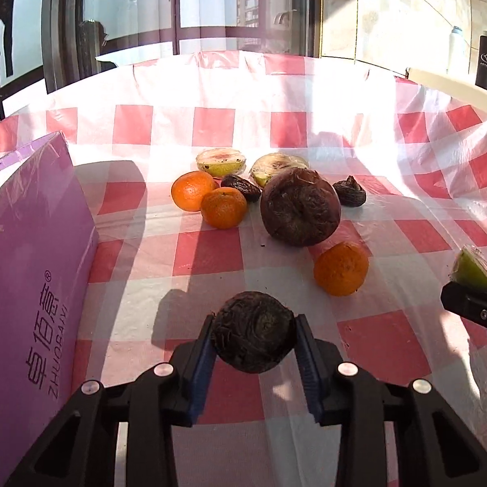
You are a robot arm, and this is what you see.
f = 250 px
**Point to a small dark wrinkled fruit.**
x=254, y=337

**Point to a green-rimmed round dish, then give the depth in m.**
I don't see the green-rimmed round dish anywhere in the frame.

**Find the checked tablecloth. Give the pixel, then the depth in m.**
x=217, y=253, 0.207 m

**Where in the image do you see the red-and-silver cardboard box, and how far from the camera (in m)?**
I can't spot any red-and-silver cardboard box.

